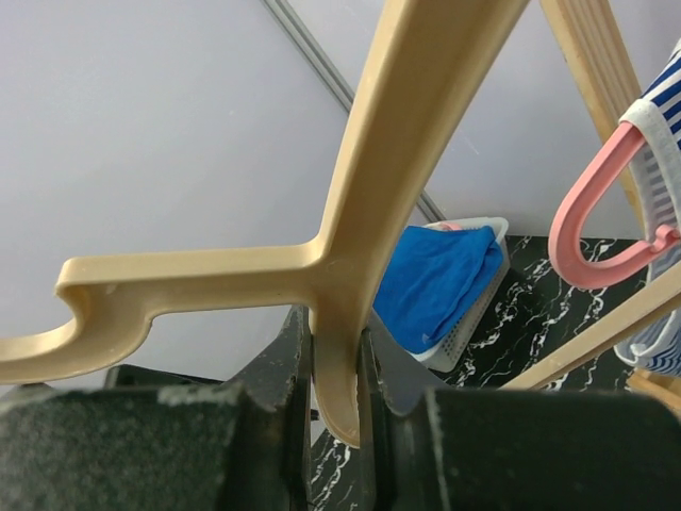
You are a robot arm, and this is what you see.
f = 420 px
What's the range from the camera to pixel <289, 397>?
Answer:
Approx. 7.0 cm
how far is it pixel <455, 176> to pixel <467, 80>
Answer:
Approx. 87.1 cm
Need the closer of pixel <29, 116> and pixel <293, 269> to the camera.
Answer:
Pixel <293, 269>
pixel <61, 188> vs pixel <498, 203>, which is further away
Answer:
Pixel <498, 203>
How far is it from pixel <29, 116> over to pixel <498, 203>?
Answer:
Approx. 87.3 cm
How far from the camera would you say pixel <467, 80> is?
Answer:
Approx. 7.1 cm
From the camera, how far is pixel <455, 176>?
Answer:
Approx. 90.1 cm
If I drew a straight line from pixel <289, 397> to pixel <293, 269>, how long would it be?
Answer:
Approx. 3.3 cm
